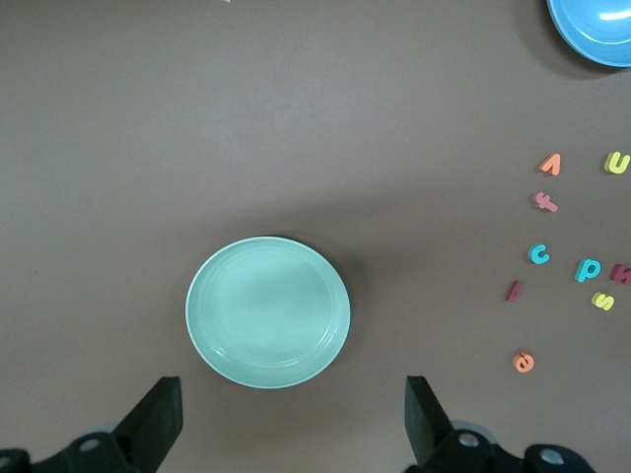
Input: Relative to the camera, is point (16, 241) farther off than point (585, 414)? True or false?
Output: false
Input: Estimate the distance between the camera and point (532, 221). [inches]
Output: 18.8 inches
Input: What's the camera depth reading for the blue plate seen at (593, 25)? [inches]
Output: 16.8 inches
Input: Give me the range from the camera to the green plate seen at (267, 311). [inches]
Output: 18.9 inches
Input: What's the z-distance of point (542, 441) from the camera? [inches]
Output: 21.7 inches
Input: Seen from the camera, which is farther off, point (528, 148) or point (360, 434)?
Output: point (360, 434)
Input: From this vantage point, how far off is point (287, 320)? [inches]
Output: 19.0 inches
Input: What's the spatial distance between the green plate seen at (267, 311) and the blue plate seen at (593, 25)? [inches]
Output: 19.7 inches
